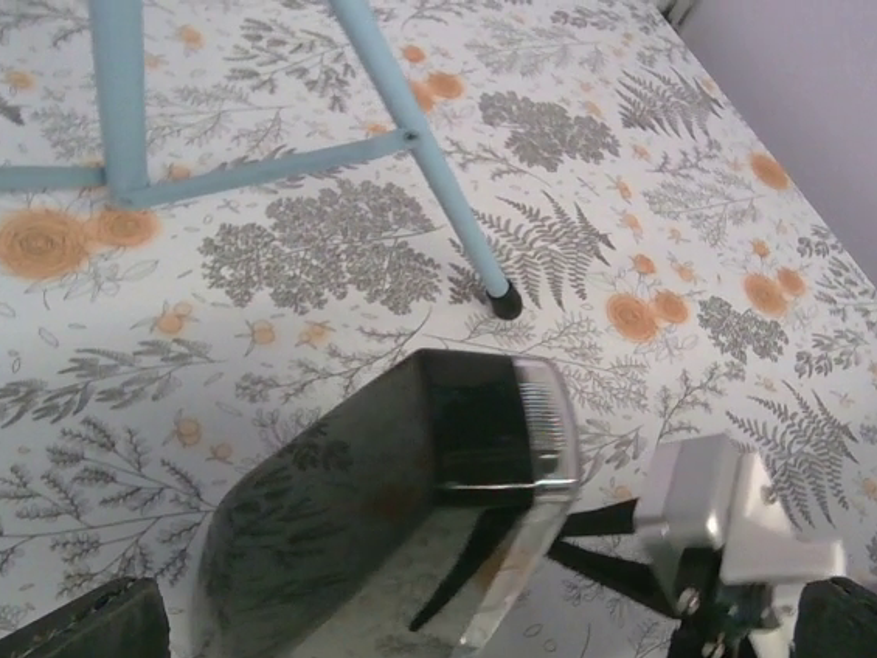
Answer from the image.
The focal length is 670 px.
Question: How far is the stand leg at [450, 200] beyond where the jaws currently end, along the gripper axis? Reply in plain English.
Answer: In the gripper's forward direction, the gap from the tips to the stand leg at [450, 200] measures 27.3 cm.

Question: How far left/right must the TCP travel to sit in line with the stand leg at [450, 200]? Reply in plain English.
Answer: Laterally, the stand leg at [450, 200] lies away from the gripper tips by 1.5 cm left.

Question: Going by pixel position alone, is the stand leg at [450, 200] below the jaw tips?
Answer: No.

